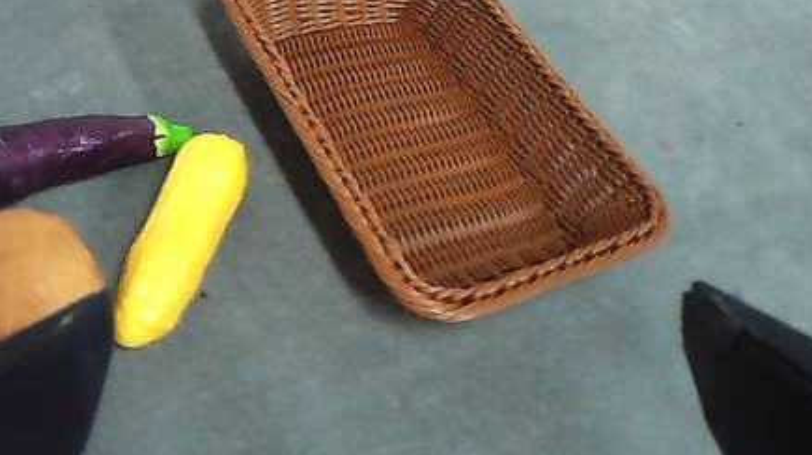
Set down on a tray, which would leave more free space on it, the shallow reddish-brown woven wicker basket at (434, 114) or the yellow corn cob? the yellow corn cob
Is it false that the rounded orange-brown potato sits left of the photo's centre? no
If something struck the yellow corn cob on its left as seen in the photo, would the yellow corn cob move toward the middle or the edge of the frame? the middle
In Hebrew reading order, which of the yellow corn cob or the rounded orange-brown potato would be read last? the rounded orange-brown potato
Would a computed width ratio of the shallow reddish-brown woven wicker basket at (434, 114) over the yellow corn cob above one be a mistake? no
